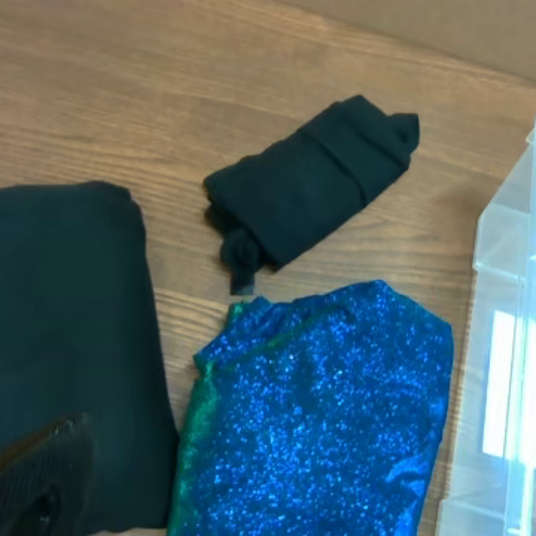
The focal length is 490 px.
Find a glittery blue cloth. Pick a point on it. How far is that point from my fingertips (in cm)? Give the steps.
Where the fingertips would meet: pixel (320, 440), depth ~ 9.5 cm
Glittery blue cloth: pixel (311, 436), depth ~ 29.6 cm
Forward = object depth - fingertip depth = 29.6 - 9.5 = 20.1 cm
Right of the fingertips ~ -0.7 cm
Down from the fingertips ~ 6.9 cm
Straight-line distance = sqrt(forward**2 + right**2 + down**2) = sqrt(20.1**2 + (-0.7)**2 + 6.9**2) = 21.3 cm
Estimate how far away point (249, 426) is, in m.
0.287
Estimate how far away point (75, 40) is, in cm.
47.9
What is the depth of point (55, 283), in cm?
32.0
